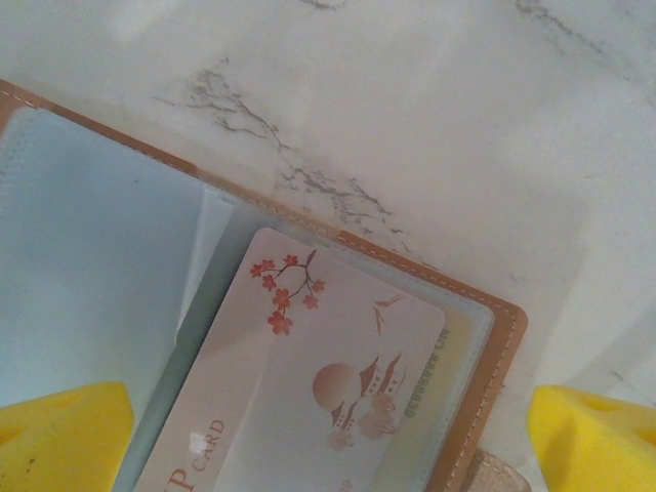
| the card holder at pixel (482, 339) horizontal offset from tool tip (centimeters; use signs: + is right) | +4.3 |
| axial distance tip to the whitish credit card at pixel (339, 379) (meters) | 0.010 |
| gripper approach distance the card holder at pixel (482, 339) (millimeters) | 24 |
